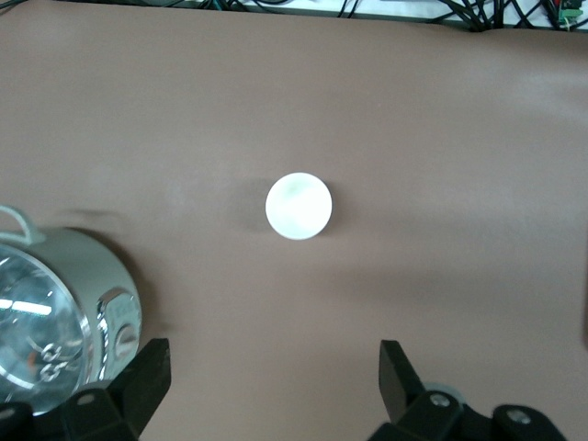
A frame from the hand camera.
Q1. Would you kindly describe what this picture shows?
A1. A robot's black gripper is over a beige surface with a plain white round object near the middle, a pale green container with a clear front at the left, and dark cables along the top edge.

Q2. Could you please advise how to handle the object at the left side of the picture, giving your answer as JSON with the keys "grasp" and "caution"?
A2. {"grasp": "hold it by its handle or its solid body", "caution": "avoid pressing or knocking the clear front"}

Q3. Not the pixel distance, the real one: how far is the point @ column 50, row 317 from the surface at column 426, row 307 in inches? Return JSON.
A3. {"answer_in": 19.7}

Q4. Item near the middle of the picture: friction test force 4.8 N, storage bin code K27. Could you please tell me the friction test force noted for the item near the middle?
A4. 4.8 N

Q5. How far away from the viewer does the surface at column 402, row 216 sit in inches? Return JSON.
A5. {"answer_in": 19.5}

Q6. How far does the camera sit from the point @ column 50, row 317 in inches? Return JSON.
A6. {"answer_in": 17.8}

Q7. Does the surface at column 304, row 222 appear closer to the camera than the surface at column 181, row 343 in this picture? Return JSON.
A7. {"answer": true}

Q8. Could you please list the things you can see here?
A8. A round white object, a pale green container with a clear front and a handle, black gripper fingers, and some dark cables.

